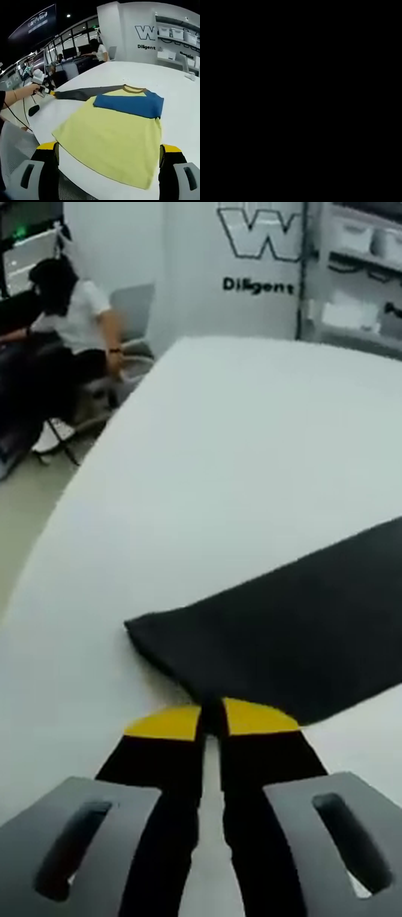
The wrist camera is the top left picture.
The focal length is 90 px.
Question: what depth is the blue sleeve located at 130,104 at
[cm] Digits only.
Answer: 35.1

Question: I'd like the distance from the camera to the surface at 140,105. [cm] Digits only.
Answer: 33.2

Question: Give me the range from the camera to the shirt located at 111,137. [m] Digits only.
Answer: 0.248

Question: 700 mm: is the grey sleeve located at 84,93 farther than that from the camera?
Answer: No.

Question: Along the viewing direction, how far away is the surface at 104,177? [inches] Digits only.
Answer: 6.0

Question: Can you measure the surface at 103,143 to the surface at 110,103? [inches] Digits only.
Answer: 7.1

